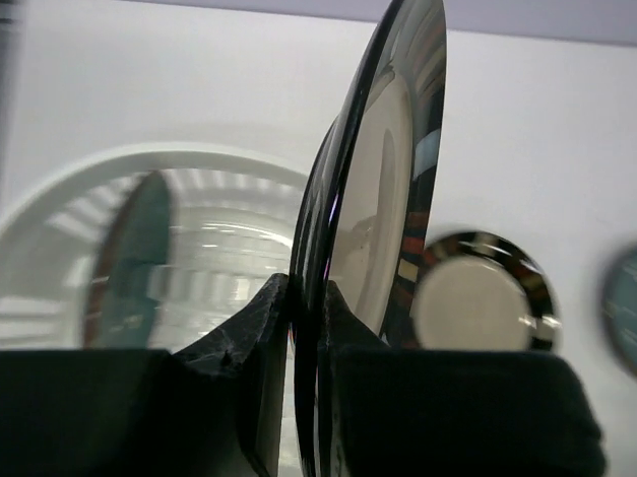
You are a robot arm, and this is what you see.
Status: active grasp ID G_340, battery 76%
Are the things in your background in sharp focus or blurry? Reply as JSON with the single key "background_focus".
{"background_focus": "blurry"}

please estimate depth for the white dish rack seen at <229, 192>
49.8 centimeters

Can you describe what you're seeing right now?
My black gripper is holding a dark-rimmed plate on edge above a white surface, with a white rack-like container holding another plate on the left and more round dishes on the right.

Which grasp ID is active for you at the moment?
The active grasp ID is G_340.

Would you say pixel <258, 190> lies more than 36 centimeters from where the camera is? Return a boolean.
true

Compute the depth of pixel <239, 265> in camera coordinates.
48.5 centimeters

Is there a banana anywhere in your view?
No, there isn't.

